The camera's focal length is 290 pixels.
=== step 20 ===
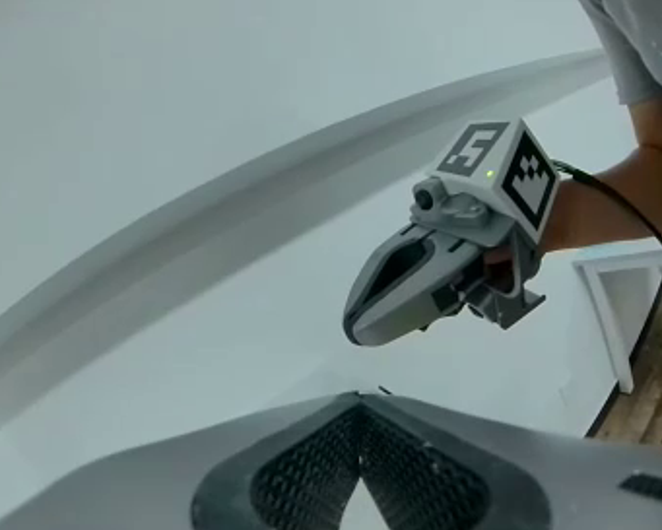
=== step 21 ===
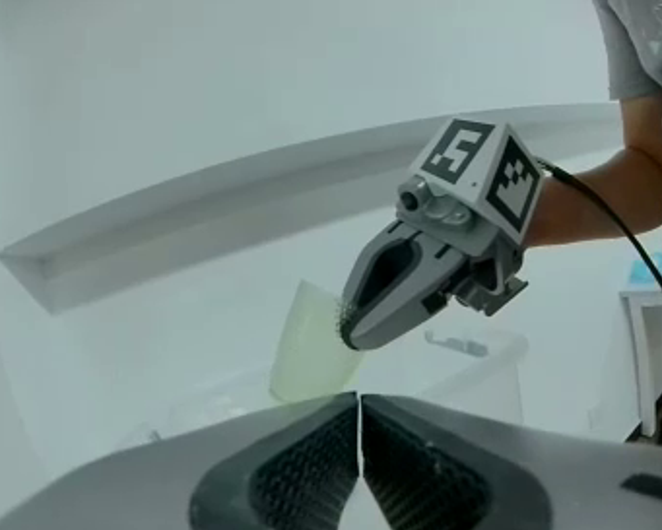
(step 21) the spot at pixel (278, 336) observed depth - 694mm
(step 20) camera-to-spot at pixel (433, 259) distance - 200mm
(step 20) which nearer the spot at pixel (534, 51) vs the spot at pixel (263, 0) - the spot at pixel (263, 0)
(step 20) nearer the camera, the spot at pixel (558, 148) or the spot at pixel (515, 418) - the spot at pixel (515, 418)
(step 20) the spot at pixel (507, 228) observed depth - 175mm
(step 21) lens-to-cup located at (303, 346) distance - 227mm
